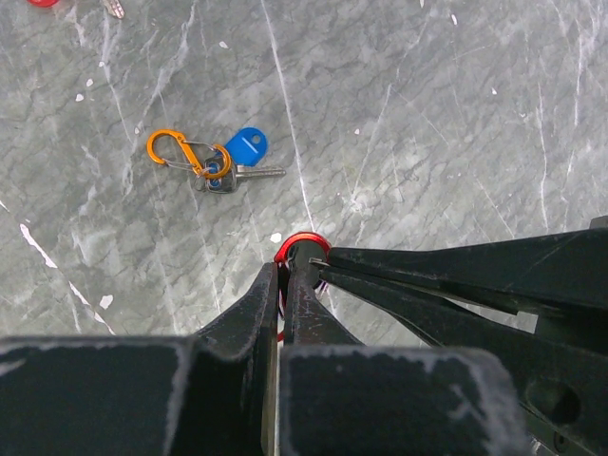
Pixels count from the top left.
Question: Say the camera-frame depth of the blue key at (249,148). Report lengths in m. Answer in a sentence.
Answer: From where the picture was taken, the blue key at (249,148) is about 0.25 meters away.

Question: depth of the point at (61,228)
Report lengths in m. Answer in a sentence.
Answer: The camera sees the point at (61,228) at a depth of 0.22 meters.

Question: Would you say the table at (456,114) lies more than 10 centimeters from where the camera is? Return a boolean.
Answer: true

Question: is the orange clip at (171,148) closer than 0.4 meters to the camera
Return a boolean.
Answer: true

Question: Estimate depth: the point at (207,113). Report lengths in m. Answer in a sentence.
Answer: The camera is separated from the point at (207,113) by 0.24 meters.

